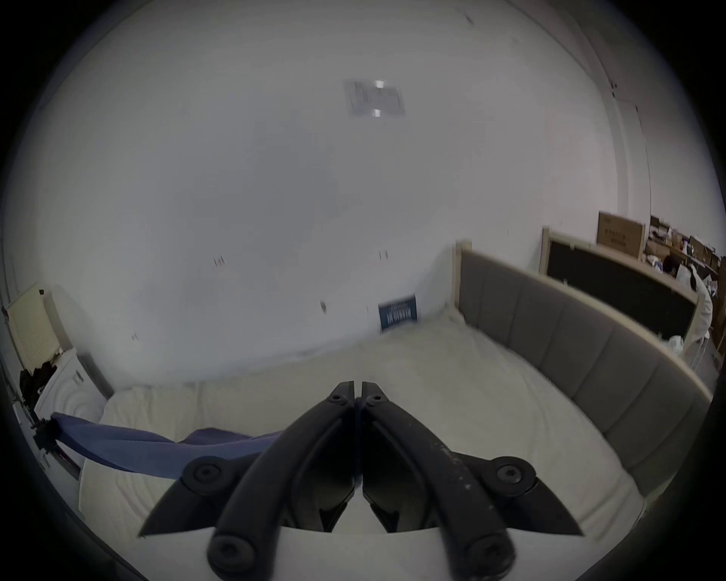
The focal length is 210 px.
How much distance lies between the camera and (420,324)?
90.3 cm

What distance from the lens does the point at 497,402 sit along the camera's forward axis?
472mm

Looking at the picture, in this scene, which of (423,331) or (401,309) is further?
(401,309)

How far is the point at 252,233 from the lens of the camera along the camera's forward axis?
65.4 centimetres

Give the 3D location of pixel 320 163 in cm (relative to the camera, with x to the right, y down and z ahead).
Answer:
(-14.3, -42.9, 63.0)

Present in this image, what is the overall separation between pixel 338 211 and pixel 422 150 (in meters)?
0.414

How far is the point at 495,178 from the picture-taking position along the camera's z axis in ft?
2.693

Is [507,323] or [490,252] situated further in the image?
[490,252]

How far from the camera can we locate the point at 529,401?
42.8 centimetres

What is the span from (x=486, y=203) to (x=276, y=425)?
122.4 cm

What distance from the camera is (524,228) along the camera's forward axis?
0.986 meters

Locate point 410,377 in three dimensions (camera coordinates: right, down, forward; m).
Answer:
(0.154, 0.277, 0.645)

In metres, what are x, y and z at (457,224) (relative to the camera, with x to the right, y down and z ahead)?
(0.416, -0.294, 0.857)

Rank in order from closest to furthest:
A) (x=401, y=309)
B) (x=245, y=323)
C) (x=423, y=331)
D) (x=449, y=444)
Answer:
(x=449, y=444) → (x=245, y=323) → (x=423, y=331) → (x=401, y=309)

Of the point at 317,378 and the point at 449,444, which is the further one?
the point at 317,378

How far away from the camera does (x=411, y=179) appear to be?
2.405 feet

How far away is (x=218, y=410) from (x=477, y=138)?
1.523 meters

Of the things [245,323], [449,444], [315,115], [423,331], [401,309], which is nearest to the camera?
[449,444]

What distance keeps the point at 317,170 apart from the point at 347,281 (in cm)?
42.2

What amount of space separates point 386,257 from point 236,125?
29.30 inches

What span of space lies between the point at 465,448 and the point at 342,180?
868 mm

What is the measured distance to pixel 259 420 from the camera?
546 millimetres

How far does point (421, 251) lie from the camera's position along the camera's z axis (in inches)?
33.69
